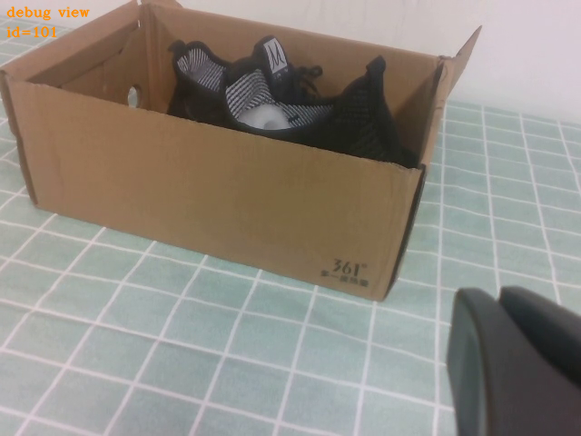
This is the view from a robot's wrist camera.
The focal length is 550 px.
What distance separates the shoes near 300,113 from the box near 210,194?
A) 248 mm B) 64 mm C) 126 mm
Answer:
C) 126 mm
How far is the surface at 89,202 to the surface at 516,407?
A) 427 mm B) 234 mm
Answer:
A) 427 mm
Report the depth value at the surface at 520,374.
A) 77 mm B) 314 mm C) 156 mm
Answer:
A) 77 mm
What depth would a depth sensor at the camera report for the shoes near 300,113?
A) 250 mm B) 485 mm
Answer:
B) 485 mm
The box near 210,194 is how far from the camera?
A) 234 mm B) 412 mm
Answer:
B) 412 mm
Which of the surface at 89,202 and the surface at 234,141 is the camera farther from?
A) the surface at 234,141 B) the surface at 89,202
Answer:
B) the surface at 89,202
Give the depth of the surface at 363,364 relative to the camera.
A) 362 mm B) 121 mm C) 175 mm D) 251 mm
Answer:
A) 362 mm
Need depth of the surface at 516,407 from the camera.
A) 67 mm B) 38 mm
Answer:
A) 67 mm
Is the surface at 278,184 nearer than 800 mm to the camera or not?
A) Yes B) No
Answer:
A) Yes
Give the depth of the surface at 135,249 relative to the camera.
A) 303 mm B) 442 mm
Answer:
B) 442 mm
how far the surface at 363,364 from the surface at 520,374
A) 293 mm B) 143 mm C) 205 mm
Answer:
A) 293 mm
